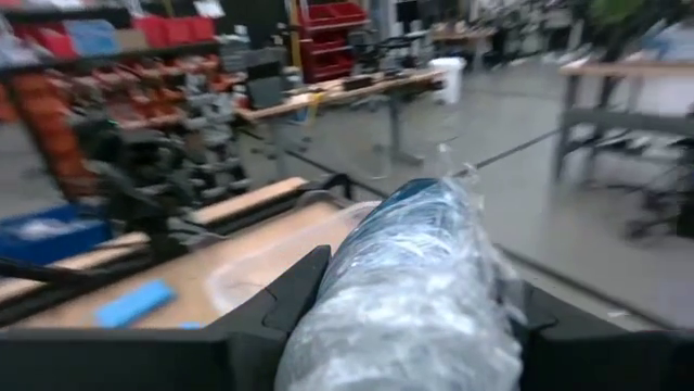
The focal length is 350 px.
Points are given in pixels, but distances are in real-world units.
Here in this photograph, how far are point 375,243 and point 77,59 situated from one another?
2627 mm

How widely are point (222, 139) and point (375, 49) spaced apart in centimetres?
236.4

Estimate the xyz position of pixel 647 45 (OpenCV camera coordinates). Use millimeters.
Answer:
(1636, -847, 1915)

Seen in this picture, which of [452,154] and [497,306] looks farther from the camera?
[452,154]

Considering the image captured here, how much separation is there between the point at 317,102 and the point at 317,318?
2.870 metres

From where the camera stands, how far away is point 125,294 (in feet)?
2.038

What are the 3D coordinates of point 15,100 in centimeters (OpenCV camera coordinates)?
(-196.4, -58.4, 205.9)

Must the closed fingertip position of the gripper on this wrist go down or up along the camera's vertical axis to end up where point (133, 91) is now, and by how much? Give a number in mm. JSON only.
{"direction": "up", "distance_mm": 692}

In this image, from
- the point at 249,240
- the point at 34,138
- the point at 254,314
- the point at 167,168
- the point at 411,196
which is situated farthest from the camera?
the point at 34,138

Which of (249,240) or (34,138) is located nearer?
(249,240)

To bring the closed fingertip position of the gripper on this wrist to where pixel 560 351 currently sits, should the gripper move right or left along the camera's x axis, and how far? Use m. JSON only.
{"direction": "right", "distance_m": 0.021}

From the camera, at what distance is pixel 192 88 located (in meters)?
2.331

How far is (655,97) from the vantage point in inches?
89.20

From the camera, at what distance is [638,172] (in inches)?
99.09

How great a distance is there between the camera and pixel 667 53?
1.848m

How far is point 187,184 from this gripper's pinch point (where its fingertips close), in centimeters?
52.5

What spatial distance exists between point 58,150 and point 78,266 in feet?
6.790

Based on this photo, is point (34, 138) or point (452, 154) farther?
point (452, 154)

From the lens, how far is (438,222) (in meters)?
0.081

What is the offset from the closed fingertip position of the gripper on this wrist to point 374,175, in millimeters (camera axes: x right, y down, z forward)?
(211, -230, 2970)

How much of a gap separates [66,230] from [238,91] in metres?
1.417

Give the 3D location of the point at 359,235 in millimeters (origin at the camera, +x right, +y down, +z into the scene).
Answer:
(2, 8, 84)

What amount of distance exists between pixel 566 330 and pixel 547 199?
2.646 metres

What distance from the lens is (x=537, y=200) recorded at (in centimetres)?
236.5

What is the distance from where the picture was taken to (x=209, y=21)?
2.235 metres

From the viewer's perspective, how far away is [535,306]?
0.216 feet

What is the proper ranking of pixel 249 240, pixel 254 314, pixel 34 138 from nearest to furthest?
pixel 254 314, pixel 249 240, pixel 34 138
